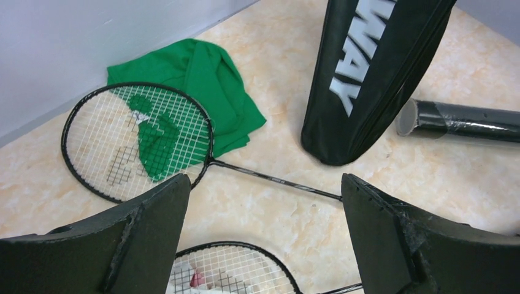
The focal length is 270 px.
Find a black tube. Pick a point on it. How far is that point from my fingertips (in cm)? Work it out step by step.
Where the fingertips would meet: at (264, 181), depth ≈ 14.9 cm
Black tube: at (430, 119), depth ≈ 42.9 cm
Forward = object depth − fingertip depth = 42.9 − 14.9 = 28.0 cm
Right of the fingertips ≈ 27.2 cm
Down from the fingertips ≈ -6.4 cm
Distance = √(forward² + right² + down²) = √(28.0² + 27.2² + (-6.4)²) = 39.6 cm
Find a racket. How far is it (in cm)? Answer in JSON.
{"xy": [138, 135], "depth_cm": 42.8}
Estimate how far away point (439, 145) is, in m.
0.482
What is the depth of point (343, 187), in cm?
14.8
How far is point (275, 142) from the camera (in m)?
0.465
